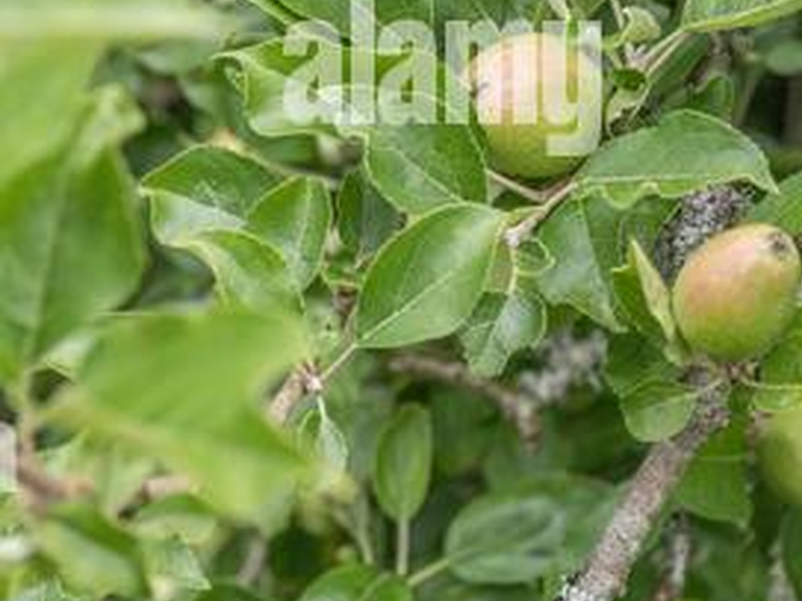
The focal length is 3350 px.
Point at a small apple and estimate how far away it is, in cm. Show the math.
Location: (535, 104)
Opposite edges: (517, 36), (555, 178)
Apparent size = √((555 - 517)² + (178 - 36)²) = 147 px
True size ≈ 4.0 cm
Depth = focal length × true size / apparent size = 3350 × 4.0 / 147 = 91.2 cm
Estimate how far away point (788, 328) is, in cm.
93.0
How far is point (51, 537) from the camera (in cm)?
74.6
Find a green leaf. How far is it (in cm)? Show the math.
Location: (196, 402)
Opposite edges: (98, 340), (302, 472)
Apparent size = √((302 - 98)² + (472 - 340)²) = 243 px
True size ≈ 5.1 cm
Depth = focal length × true size / apparent size = 3350 × 5.1 / 243 = 70.3 cm
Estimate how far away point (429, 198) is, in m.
0.91
